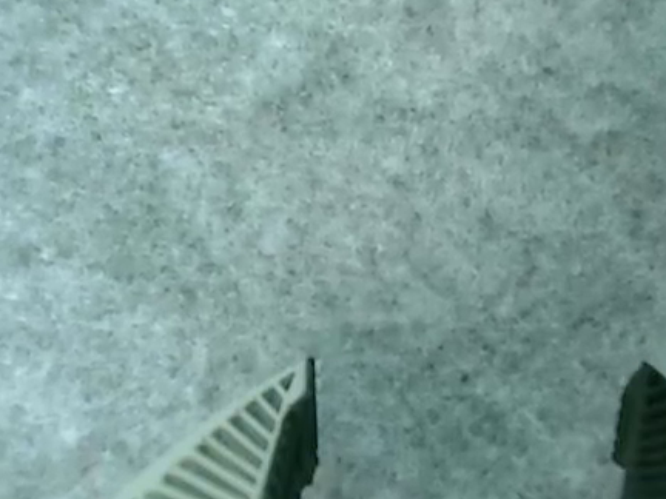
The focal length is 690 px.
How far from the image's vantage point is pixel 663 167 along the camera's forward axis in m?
0.134

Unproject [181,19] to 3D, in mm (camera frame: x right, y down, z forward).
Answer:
(-28, -43, 132)

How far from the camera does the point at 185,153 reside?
0.436 ft

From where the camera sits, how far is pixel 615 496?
0.441 ft

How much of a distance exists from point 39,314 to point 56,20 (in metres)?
0.054

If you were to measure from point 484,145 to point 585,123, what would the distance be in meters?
0.020

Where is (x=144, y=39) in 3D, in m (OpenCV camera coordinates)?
(-0.035, -0.039, 0.132)

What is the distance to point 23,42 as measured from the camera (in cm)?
13.2

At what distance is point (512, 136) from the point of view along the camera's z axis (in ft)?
0.438

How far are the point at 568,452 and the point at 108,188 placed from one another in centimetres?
10.2

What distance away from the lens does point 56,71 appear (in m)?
0.133

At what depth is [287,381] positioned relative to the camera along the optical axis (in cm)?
11.6

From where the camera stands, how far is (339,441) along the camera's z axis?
13.4 centimetres

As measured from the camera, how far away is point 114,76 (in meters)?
0.133

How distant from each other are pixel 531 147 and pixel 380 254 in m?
0.036

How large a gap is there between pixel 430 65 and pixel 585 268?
50 millimetres

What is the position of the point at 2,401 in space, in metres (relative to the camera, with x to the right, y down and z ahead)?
(-0.061, 0.028, 0.133)

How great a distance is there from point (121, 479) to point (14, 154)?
0.063 metres
